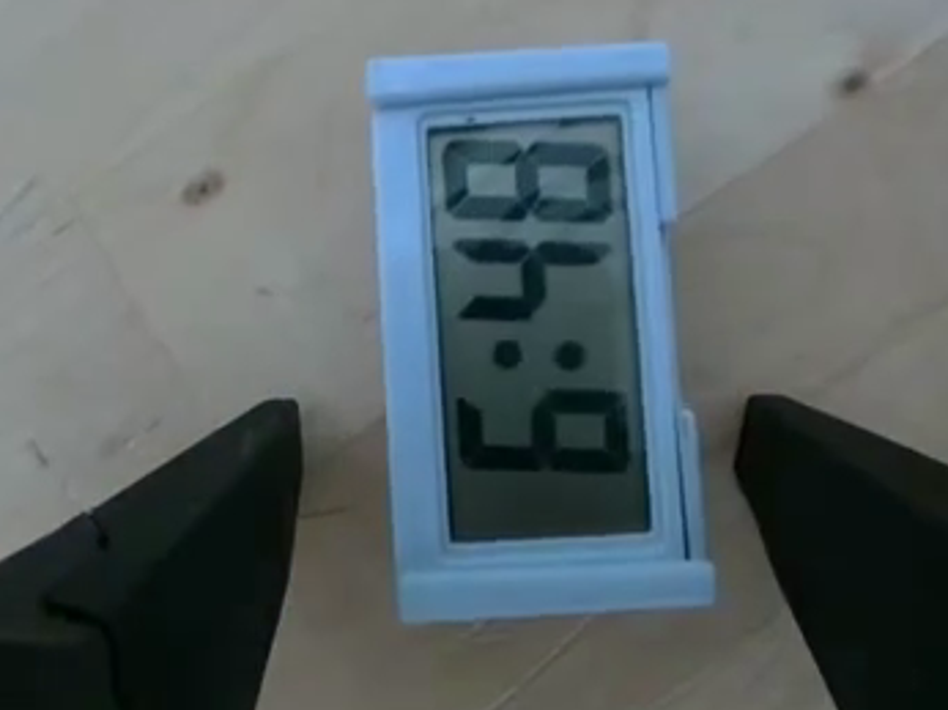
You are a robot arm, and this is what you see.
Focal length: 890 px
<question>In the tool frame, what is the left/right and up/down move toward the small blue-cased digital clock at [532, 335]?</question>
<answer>Right 0 mm, up 15 mm</answer>
